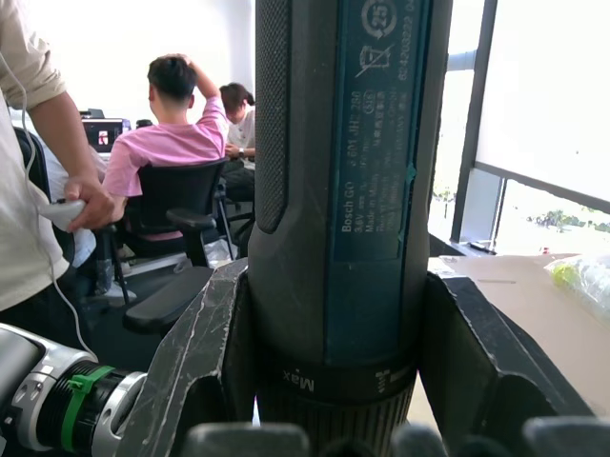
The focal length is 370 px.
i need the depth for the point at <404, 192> Roughly 6.4cm.
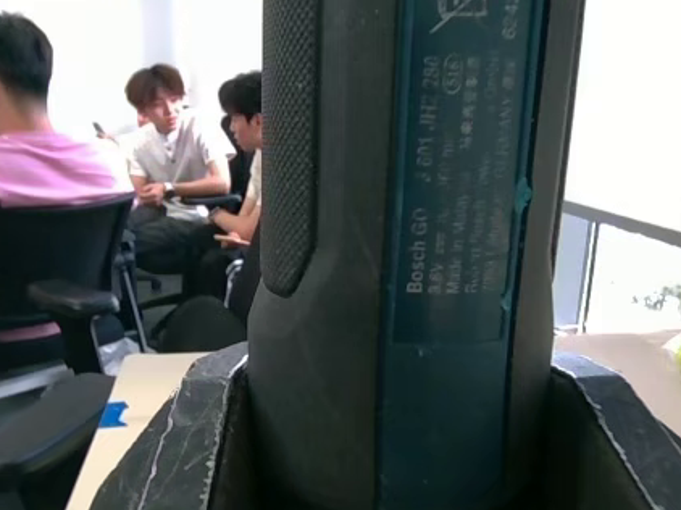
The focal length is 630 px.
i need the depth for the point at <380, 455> Roughly 6.7cm.
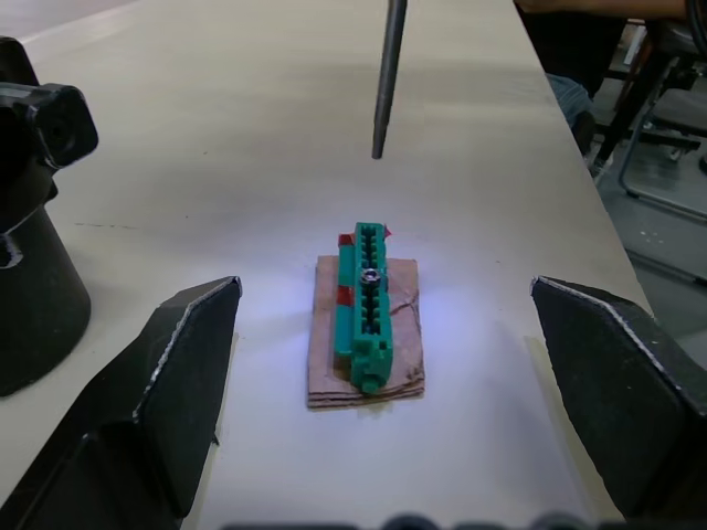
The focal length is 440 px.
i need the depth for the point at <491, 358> Roughly 11.0cm.
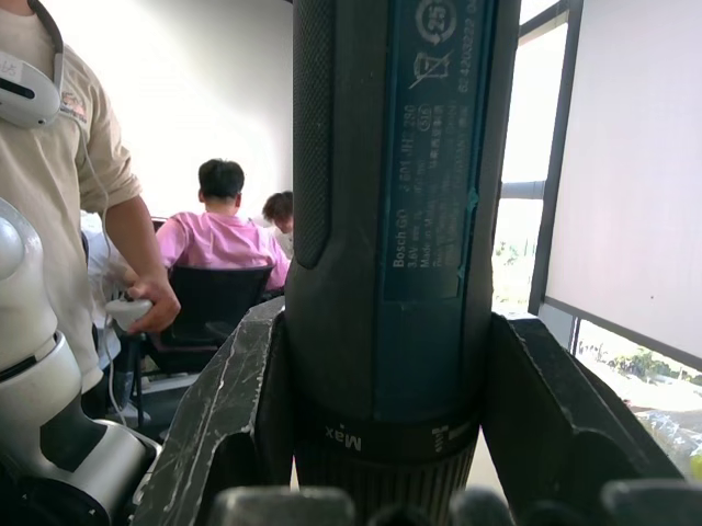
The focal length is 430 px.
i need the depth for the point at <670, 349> Roughly 94.6cm.
